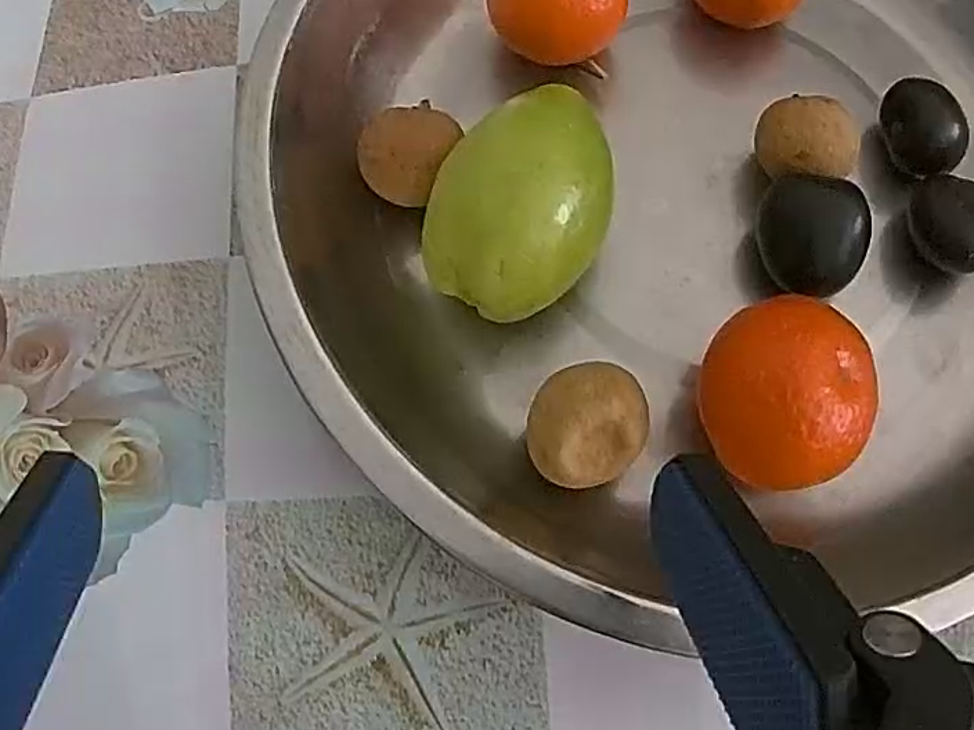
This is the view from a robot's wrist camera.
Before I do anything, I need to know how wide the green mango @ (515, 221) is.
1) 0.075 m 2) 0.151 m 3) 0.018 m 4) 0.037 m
4
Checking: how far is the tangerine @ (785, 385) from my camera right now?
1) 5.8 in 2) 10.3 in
1
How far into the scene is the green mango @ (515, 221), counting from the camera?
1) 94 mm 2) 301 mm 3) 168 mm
3
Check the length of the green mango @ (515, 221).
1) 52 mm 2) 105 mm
1
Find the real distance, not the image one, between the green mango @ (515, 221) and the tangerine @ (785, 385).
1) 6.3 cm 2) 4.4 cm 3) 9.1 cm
1
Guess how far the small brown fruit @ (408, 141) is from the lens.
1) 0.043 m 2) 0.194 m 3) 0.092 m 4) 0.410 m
2
